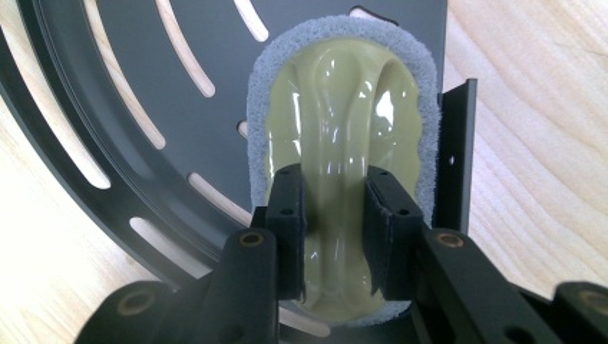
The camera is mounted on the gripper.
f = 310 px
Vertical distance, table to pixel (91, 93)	0 cm
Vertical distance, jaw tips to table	5 cm
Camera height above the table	17 cm
